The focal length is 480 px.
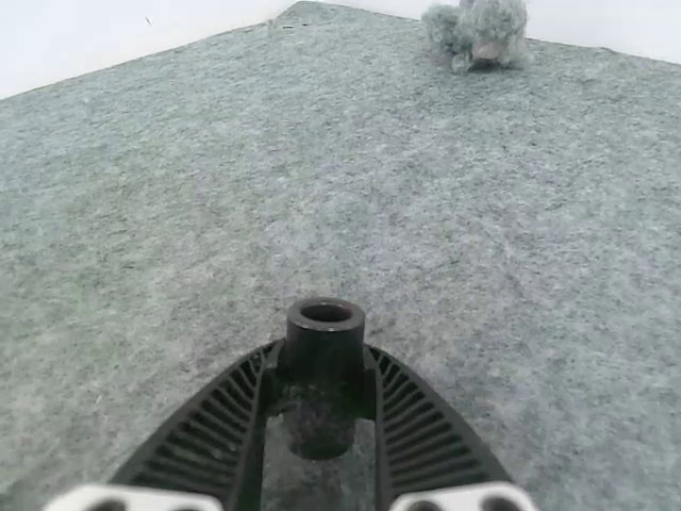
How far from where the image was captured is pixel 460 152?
0.26 metres

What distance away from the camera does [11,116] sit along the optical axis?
0.34 metres

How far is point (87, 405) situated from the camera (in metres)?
0.14

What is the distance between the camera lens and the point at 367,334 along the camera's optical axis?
16.0 cm

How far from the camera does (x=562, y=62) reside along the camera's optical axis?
0.36 meters

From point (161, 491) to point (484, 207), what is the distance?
0.18m

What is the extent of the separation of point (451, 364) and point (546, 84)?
0.26 m

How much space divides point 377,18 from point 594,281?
1.295ft

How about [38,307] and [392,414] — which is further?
[38,307]

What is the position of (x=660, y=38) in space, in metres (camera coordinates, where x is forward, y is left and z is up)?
(0.386, -0.250, 0.176)

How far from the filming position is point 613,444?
0.13 m

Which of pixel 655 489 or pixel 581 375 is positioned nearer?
pixel 655 489

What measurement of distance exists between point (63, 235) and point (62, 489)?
0.13 meters

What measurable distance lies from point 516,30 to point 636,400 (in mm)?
292

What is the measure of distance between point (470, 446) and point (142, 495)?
54mm

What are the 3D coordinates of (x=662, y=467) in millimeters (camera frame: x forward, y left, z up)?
(123, -80, -54)

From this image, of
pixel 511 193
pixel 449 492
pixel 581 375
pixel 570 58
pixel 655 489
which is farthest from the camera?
pixel 570 58

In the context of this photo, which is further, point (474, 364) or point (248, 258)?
point (248, 258)

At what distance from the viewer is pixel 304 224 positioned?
21.5cm

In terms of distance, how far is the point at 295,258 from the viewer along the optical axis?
0.646 feet

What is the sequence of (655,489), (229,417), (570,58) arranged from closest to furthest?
(229,417) < (655,489) < (570,58)

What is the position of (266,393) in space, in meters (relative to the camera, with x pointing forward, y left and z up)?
(0.108, 0.019, -0.031)

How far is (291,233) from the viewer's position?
0.21 metres
